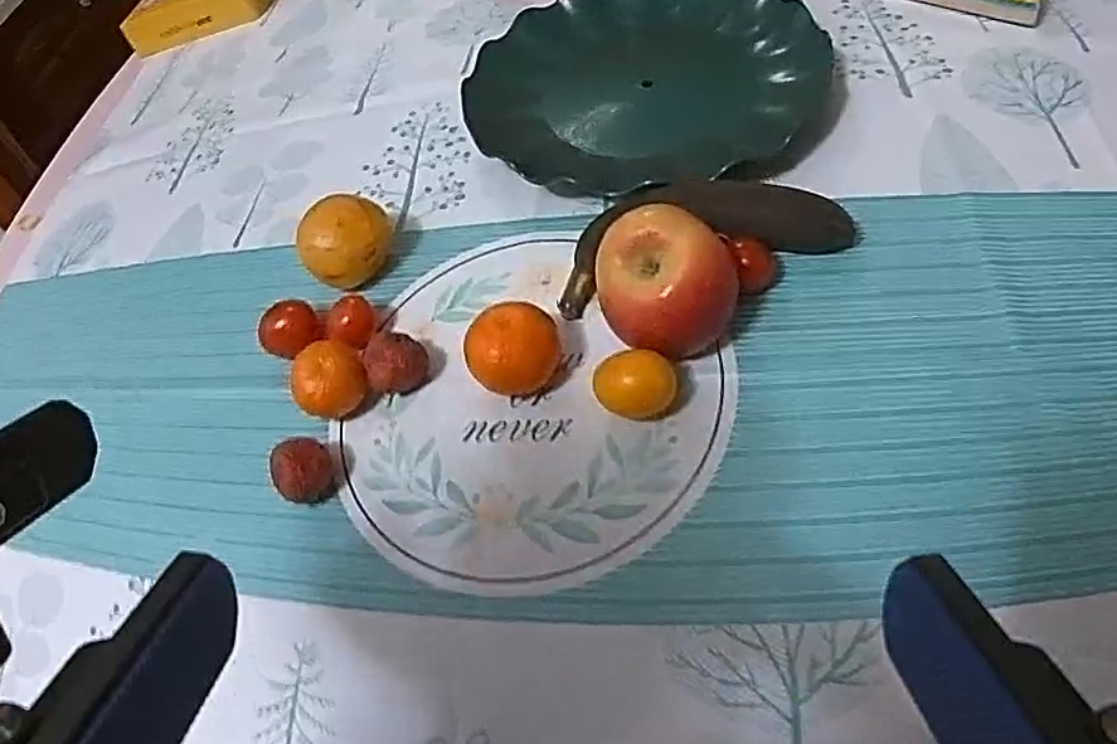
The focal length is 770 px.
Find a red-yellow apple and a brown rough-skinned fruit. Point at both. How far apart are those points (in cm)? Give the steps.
Red-yellow apple: at (666, 277), depth ≈ 33.1 cm
Brown rough-skinned fruit: at (302, 465), depth ≈ 34.6 cm
Gap across the image ≈ 18.8 cm
Depth gap = 34.6 − 33.1 = 1.5 cm
Straight-line distance = √(gap across the image² + depth gap²) = √(18.8² + 1.5²) = 18.9 cm
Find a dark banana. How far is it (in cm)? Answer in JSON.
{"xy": [799, 220], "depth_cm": 36.9}
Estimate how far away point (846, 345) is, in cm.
34.8
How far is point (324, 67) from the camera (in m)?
0.608
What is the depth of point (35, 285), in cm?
53.5
